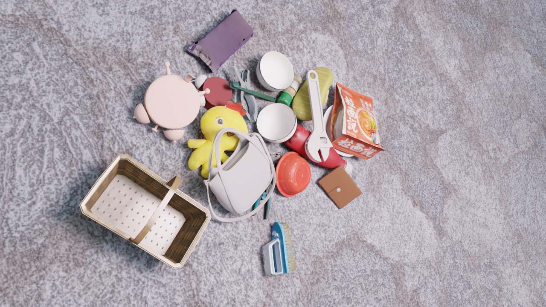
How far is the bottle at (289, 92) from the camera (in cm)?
118.3
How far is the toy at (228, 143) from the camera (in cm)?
100.8
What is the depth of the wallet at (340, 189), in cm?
118.7
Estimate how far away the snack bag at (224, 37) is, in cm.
109.1
